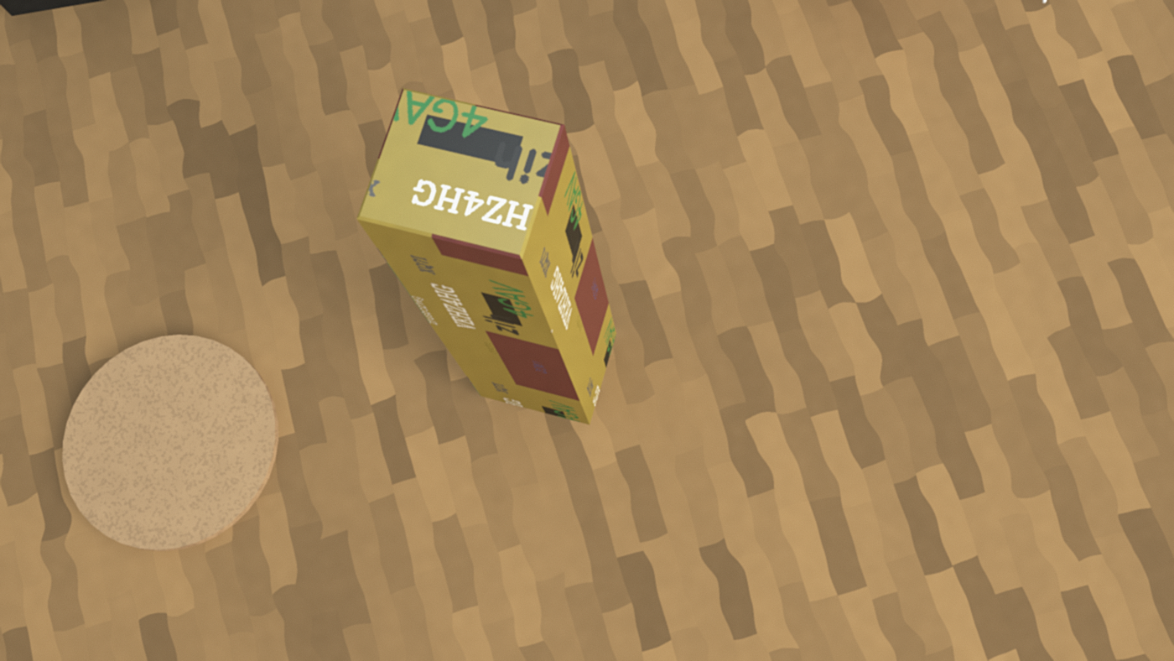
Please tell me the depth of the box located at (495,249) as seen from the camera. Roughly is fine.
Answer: Approximately 342mm
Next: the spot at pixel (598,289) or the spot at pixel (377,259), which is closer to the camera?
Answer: The spot at pixel (598,289)
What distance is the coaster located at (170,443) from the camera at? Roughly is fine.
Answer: Approximately 535mm
